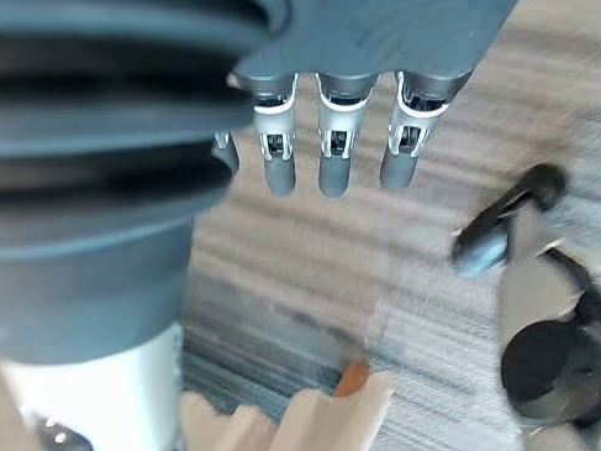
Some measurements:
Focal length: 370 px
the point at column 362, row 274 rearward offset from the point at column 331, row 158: 47.6cm.
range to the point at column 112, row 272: 6.1cm.
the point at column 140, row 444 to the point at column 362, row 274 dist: 58.9cm.
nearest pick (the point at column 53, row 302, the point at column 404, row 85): The point at column 53, row 302.
